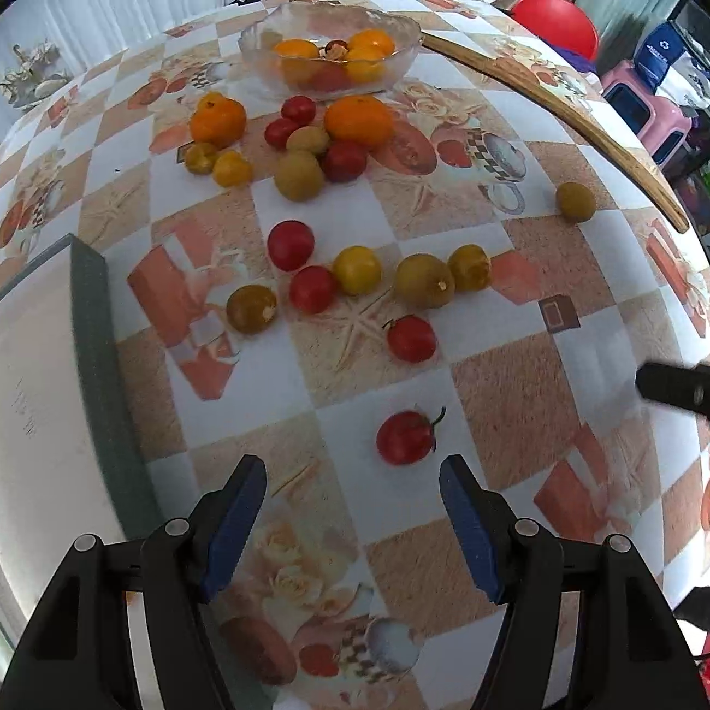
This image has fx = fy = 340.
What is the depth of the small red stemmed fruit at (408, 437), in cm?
14.1
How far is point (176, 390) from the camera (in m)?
0.147
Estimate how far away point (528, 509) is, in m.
0.143
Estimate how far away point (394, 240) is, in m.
0.161
